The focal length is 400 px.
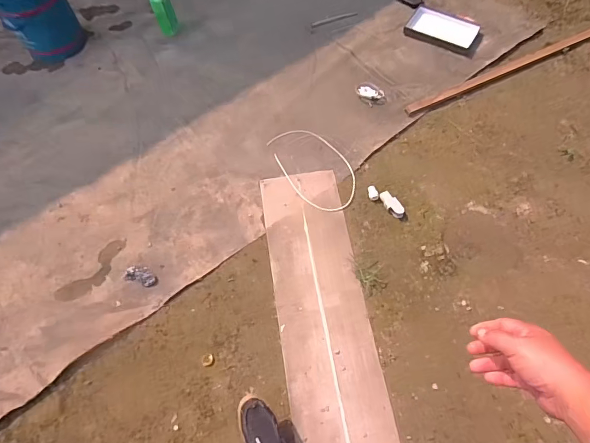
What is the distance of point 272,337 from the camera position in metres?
1.281

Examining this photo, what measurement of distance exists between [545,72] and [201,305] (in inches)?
67.73

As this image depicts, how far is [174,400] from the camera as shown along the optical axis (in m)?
1.216

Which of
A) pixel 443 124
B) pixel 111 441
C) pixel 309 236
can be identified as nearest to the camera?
pixel 111 441

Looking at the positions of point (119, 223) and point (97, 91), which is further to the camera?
point (97, 91)

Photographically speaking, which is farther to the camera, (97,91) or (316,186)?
(97,91)

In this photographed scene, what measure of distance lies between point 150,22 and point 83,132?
25.72 inches

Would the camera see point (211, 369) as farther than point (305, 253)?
No

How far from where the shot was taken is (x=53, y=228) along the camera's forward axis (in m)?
1.447

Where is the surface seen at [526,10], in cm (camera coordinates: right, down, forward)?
(113.1, -102.6, 187.4)

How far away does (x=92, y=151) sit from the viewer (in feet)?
5.543

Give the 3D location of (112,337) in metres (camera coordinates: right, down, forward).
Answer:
(-0.565, 0.362, 1.305)

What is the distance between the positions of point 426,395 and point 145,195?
117.3 centimetres

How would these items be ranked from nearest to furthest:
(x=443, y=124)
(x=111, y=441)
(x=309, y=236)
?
(x=111, y=441) → (x=309, y=236) → (x=443, y=124)

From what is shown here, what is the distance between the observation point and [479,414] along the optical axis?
1.128 m

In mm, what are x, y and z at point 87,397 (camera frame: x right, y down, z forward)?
(-605, 516, 1236)

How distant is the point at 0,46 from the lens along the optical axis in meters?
1.891

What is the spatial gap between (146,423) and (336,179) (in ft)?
3.272

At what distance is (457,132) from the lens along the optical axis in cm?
158.6

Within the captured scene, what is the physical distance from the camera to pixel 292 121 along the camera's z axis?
1.663 metres

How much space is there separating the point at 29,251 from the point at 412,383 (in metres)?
1.309

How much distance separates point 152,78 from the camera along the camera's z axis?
178.4 cm

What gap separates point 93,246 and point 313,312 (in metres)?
0.787
